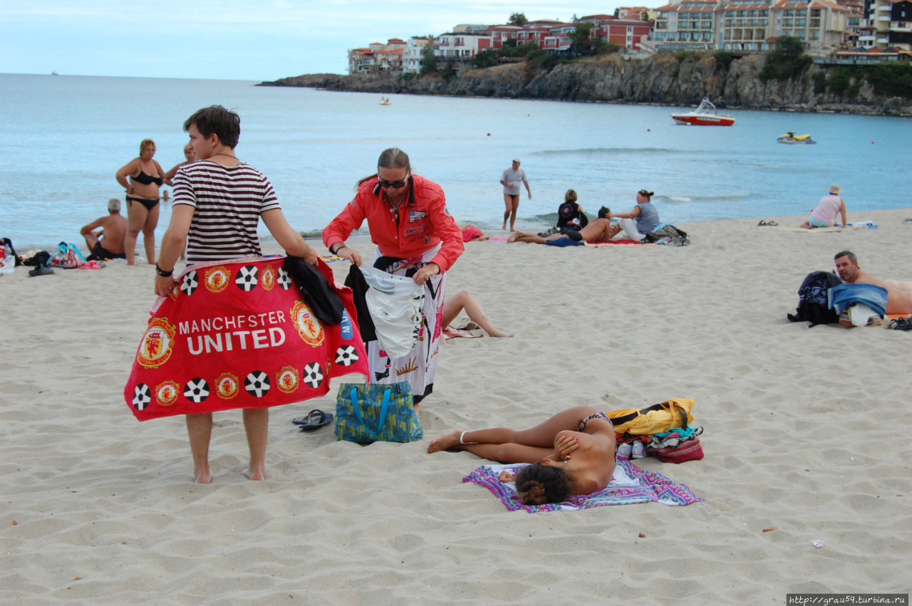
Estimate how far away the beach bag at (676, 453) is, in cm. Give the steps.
Opposite edges: (647, 454), (700, 440)
Physical size ≈ 30.1 cm
Size in pixels = √((700 - 647)² + (454 - 440)²) = 55 px
Focal length ≈ 750 px
Depth = focal length × physical size / size in pixels = 750 × 30.1 / 55 = 410.5 cm
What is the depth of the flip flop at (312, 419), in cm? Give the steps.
Opposite edges: (298, 427), (331, 413)
Physical size ≈ 22.4 cm
Size in pixels = √((331 - 298)² + (427 - 413)²) = 36 px
Depth = focal length × physical size / size in pixels = 750 × 22.4 / 36 = 466.7 cm
